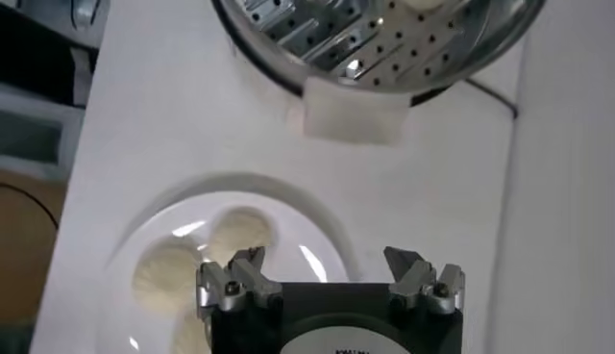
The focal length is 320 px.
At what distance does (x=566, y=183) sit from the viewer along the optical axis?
38.0cm

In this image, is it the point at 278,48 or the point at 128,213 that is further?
the point at 128,213

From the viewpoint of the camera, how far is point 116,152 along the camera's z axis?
0.405m

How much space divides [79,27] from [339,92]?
1.054 metres

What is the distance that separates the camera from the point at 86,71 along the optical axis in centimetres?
85.8

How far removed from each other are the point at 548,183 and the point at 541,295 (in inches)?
5.52

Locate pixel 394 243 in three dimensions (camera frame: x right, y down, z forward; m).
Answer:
(0.116, 0.088, 0.444)

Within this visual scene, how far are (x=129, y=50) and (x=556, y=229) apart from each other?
0.583m

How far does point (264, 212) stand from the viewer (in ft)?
1.325

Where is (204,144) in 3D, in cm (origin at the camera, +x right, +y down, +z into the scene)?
(-14.1, -4.7, 41.9)

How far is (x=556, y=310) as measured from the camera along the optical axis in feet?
1.196

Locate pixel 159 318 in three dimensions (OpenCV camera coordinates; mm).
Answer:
(-189, 172, 394)

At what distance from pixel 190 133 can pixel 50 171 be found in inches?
28.90

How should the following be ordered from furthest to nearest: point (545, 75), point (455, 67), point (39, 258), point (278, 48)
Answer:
point (39, 258) > point (545, 75) > point (455, 67) > point (278, 48)

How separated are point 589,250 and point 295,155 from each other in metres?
0.352

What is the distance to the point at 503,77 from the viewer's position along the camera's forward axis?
472 millimetres

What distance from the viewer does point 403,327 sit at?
135mm

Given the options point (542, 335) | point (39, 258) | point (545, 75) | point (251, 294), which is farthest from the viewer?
point (39, 258)

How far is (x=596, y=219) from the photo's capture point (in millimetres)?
339

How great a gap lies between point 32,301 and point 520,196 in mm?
1446

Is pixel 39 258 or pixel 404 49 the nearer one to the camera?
pixel 404 49

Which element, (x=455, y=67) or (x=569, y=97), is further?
(x=569, y=97)

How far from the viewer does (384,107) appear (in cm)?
24.8
